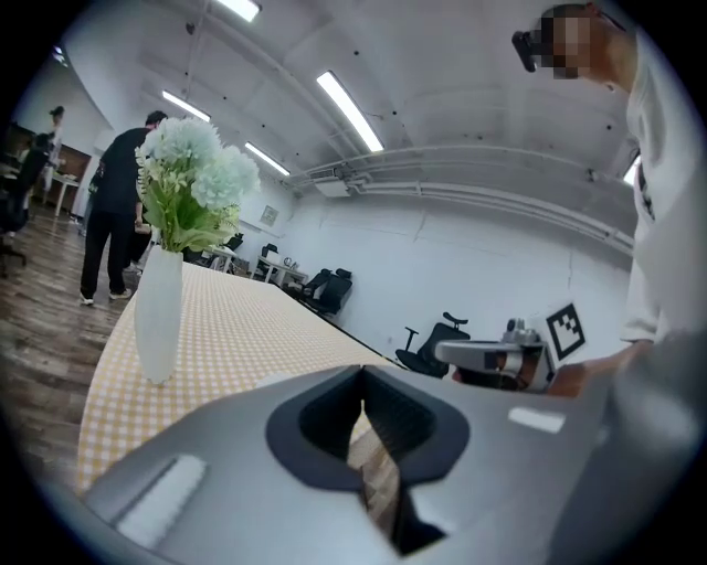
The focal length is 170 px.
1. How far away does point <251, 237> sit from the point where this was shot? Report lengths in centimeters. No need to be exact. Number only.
435
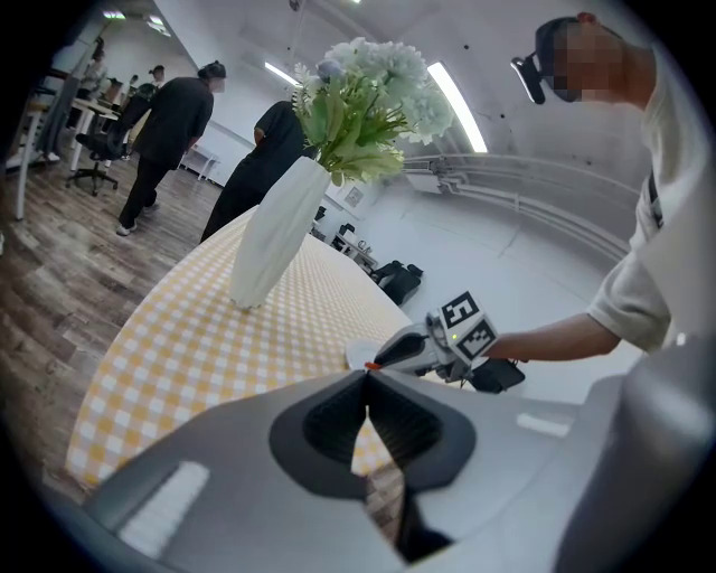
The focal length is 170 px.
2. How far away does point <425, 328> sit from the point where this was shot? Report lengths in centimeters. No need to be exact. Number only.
28
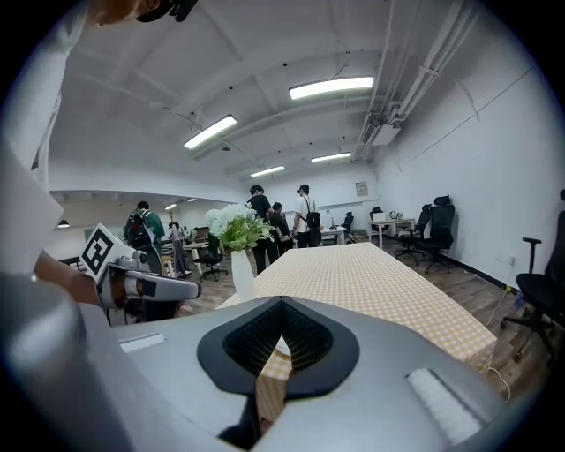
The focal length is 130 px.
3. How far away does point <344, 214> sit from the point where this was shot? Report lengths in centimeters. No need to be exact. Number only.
485
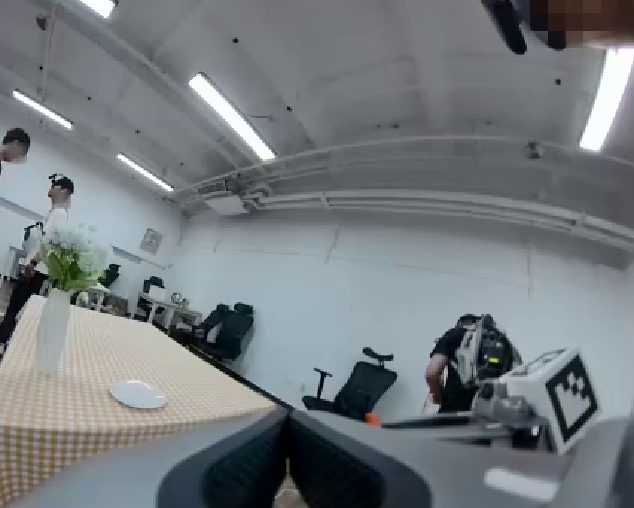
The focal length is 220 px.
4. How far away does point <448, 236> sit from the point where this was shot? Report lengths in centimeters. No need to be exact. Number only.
270
